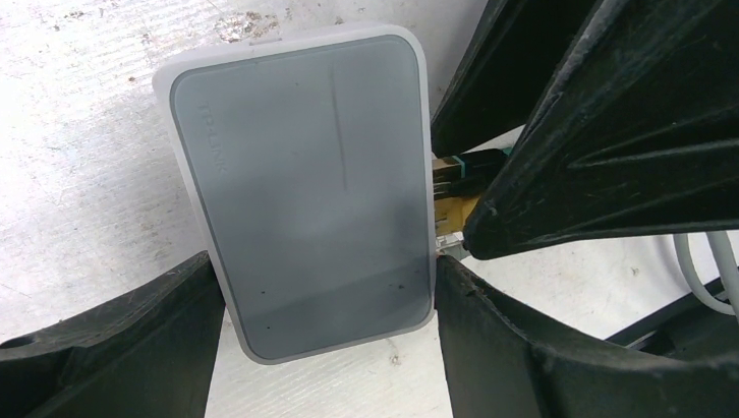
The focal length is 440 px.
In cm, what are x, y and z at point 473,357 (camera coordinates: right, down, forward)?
(2.3, 3.4, 10.1)

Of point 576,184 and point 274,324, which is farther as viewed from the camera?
point 274,324

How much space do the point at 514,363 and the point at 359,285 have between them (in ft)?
0.234

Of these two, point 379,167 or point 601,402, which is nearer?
point 601,402

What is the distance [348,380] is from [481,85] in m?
0.150

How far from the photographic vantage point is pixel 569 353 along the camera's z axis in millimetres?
69

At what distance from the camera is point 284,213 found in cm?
12.5

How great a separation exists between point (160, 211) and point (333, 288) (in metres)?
0.077

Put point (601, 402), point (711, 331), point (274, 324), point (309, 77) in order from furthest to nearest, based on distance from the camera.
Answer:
point (711, 331), point (274, 324), point (309, 77), point (601, 402)

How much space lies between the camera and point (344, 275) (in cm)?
13.9

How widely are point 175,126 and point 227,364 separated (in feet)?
0.404

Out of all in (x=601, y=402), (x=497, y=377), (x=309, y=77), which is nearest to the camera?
(x=601, y=402)

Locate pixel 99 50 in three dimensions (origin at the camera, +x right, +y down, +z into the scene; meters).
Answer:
(-0.093, -0.054, 0.144)

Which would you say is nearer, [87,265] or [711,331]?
[87,265]

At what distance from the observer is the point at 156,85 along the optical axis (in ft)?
0.342

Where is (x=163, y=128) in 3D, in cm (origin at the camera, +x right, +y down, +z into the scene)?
(-7.6, -3.0, 15.8)

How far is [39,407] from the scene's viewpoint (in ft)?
0.185

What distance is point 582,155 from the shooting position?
0.106 meters

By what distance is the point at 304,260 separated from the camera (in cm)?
13.4

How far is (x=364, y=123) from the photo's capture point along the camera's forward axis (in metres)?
0.119

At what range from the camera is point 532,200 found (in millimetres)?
114

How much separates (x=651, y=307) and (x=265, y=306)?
26.0 centimetres

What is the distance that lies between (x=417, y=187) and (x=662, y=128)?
0.198ft
